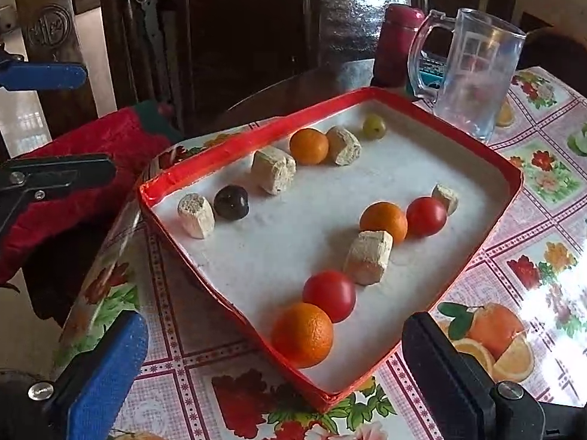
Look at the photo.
1. Hey, how would you shift the tomato at (328, 290) so it ends up where the tray at (255, 263) is? Use the camera's left/right, up/down and forward/back. Use centimetres. Round it.
4 left; 1 up; 4 forward
2. Relative to the tray at (255, 263), how far left/right, up/down and forward/back is the orange at (301, 336), using the camera's directions? Use centimetres. Round it.
3 right; 3 down; 7 back
3. Please say whether the orange at (301, 336) is too wide for gripper fingers that open to 1 centimetre. Reply YES or NO.
YES.
